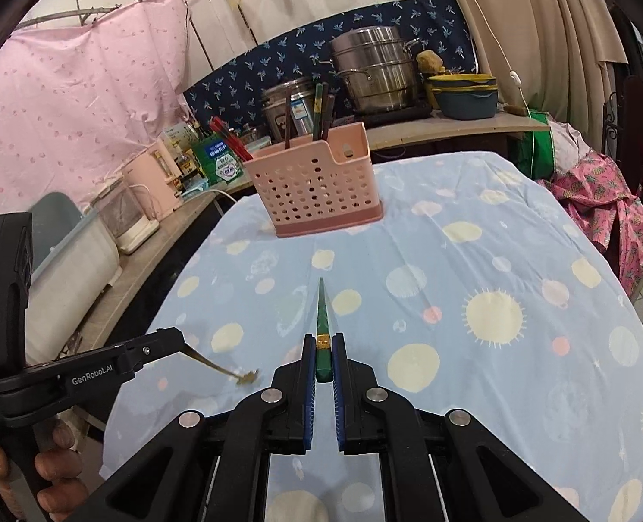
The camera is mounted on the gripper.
**Question:** From the viewpoint of this shot, is the spot at pixel x=278, y=314 under 50 cm away? Return a boolean.
**Answer:** True

**Question:** Tell me if the gold flower spoon located at x=220, y=367 is nearer to the camera than 20 cm. Return a boolean.
**Answer:** False

**Question:** Roughly how far is the spot at pixel x=527, y=380 from the gold flower spoon located at x=220, y=367 in the actual scene? Reply in plain English.
**Answer:** Around 31.4 cm, point to point.

**Question:** Which is the closer of the two, the basket located at x=319, y=190 or the spot at pixel x=527, y=380? Reply in plain English.
**Answer:** That's the spot at pixel x=527, y=380.

**Question:** For the spot at pixel x=337, y=132 and the spot at pixel x=178, y=174, whose distance to the camera is larger? Reply in plain English.
**Answer:** Farther: the spot at pixel x=178, y=174

**Question:** Report the depth difference of the spot at pixel x=393, y=64 with respect to the spot at pixel x=534, y=350. Reply in plain English.
**Answer:** Close to 51.6 cm.

**Question:** How distant is the basket located at x=319, y=190 from the spot at pixel x=178, y=174? Reply in plain English.
**Answer:** Around 63.3 cm.

